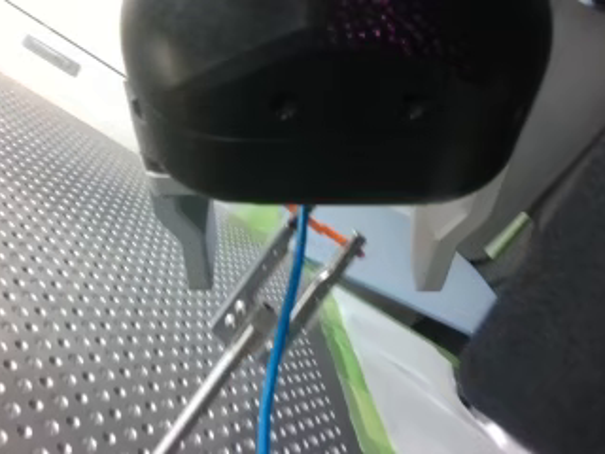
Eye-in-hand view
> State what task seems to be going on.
The gripper seems to be working with a blue cable near a metal fork-shaped holder.
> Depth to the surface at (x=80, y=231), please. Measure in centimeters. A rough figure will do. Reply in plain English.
I'd say 48 centimeters.
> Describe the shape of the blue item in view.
It is long, thin and gently curved, like a cable.
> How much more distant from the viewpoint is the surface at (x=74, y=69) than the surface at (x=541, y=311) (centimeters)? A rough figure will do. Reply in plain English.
That's about 34 centimeters.
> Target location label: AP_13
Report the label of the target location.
The target location is labelled AP_13.
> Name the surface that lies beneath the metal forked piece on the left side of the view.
A grey surface covered in holes
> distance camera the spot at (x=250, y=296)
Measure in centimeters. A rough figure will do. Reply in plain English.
It's about 22 centimeters away.
